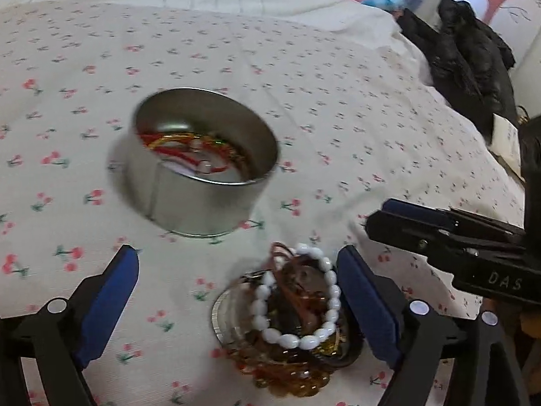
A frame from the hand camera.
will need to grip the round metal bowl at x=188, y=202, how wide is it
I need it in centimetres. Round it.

~8 centimetres.

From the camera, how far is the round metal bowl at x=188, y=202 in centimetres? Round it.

~15 centimetres.

